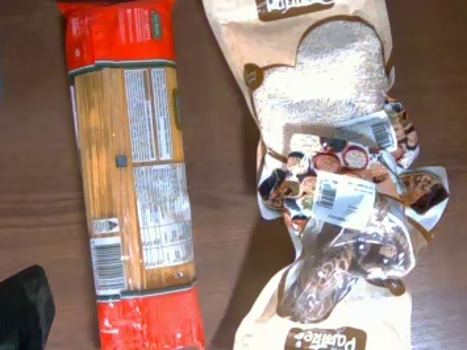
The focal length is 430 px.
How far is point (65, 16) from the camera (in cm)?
35.1
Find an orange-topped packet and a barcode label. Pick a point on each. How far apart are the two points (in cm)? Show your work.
Orange-topped packet: pixel (119, 34), depth ≈ 34.0 cm
Barcode label: pixel (107, 251), depth ≈ 33.0 cm
Gap in the image plane ≈ 17.1 cm
Depth gap = 34.0 − 33.0 = 1.0 cm
Distance = √(gap in the image plane² + depth gap²) = √(17.1² + 1.0²) = 17.1 cm
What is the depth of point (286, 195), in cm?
35.1
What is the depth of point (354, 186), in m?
0.34
